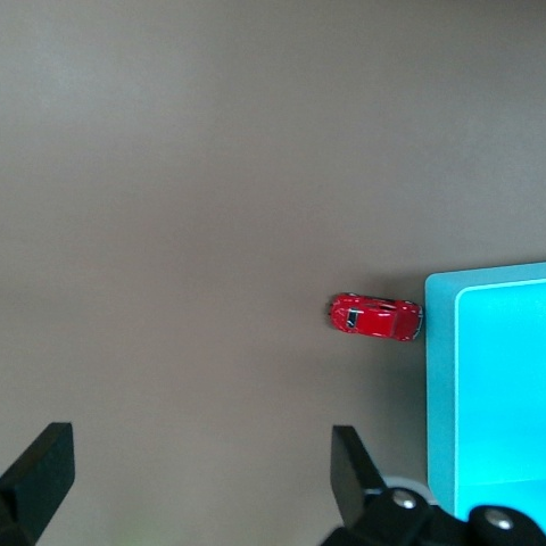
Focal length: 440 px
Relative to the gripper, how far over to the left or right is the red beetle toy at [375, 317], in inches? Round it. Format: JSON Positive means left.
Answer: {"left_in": -7}
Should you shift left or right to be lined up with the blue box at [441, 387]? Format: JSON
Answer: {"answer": "right"}
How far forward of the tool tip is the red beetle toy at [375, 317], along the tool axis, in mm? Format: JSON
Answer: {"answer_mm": 343}
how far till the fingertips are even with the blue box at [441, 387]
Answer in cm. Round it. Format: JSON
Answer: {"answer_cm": 33}
